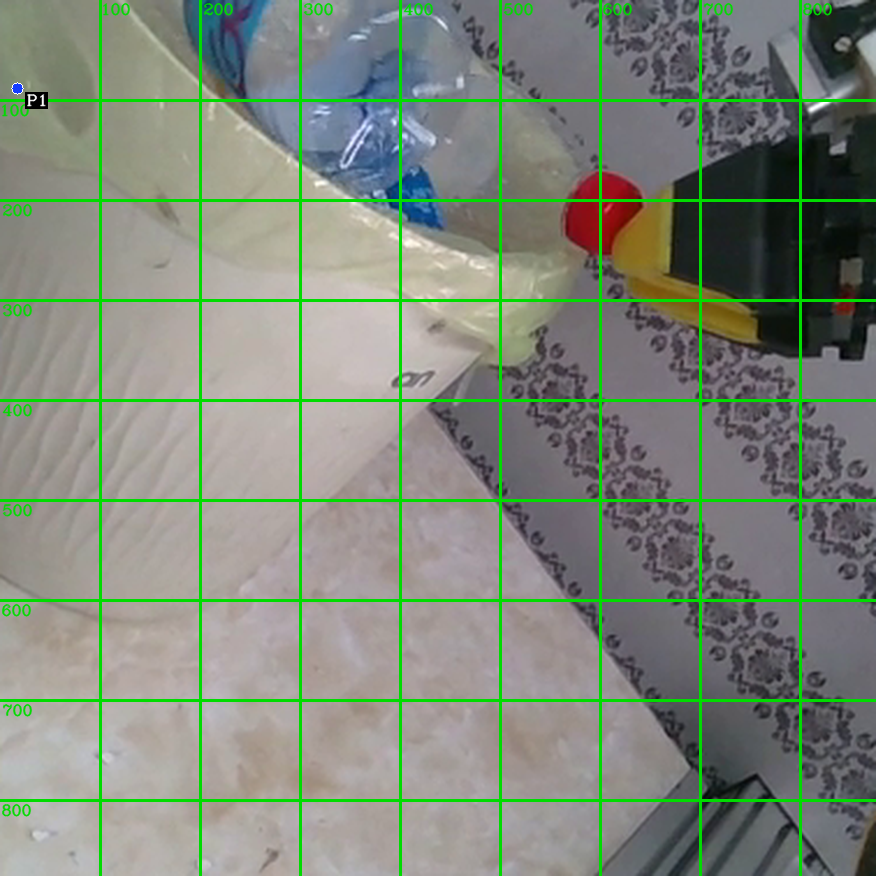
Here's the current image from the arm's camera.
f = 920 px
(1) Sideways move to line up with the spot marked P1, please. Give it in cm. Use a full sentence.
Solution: Relative to the jaws, the side-to-side position of the spot marked P1 is 13.9 cm left.
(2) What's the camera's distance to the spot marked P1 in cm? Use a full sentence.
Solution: The depth at the spot marked P1 is 32.5 cm.
